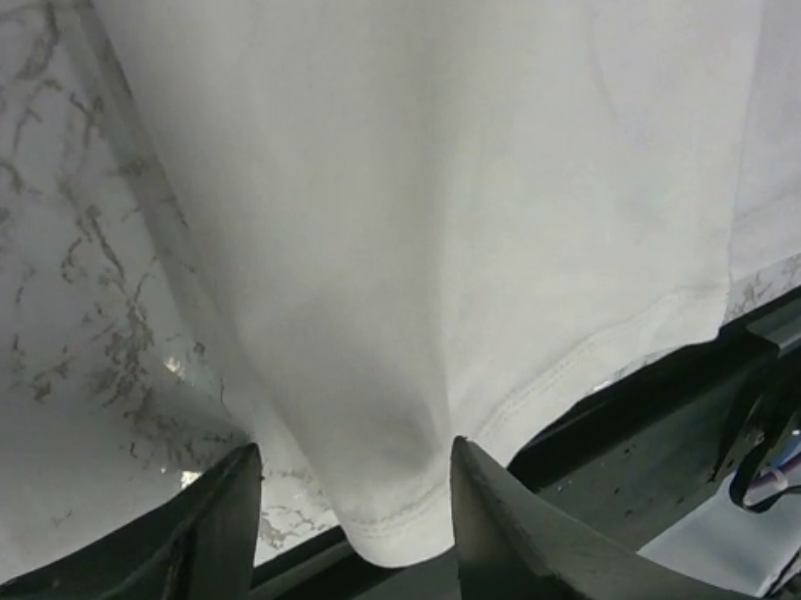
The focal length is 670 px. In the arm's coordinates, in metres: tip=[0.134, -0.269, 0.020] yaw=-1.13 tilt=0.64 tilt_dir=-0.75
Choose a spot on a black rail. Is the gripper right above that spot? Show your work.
Black rail: pixel (621, 426)
Where the gripper would land: (348, 456)
Offset right in the image: about 0.147 m
Offset up in the image: about -0.079 m (as if seen from straight overhead; perspective puts the point's pixel above the landing spot)
Image right, in the arm's axes = (cos(yaw), sin(yaw)) = (cos(-1.13), sin(-1.13)) = (0.427, -0.904)
Image up, in the arm's axes = (-sin(yaw), cos(yaw)) = (0.904, 0.427)
Move = offset right * image right + offset up * image up = 0.147 * (0.427, -0.904) + (-0.079) * (0.904, 0.427) = (-0.009, -0.167) m
Target = tip + move = (0.134, -0.269) + (-0.009, -0.167) = (0.125, -0.436) m
Length of the move = sqrt((-0.009)^2 + (-0.167)^2) = 0.167 m
Lined up (within 0.02 m)? 0.167 >= 0.02, so no
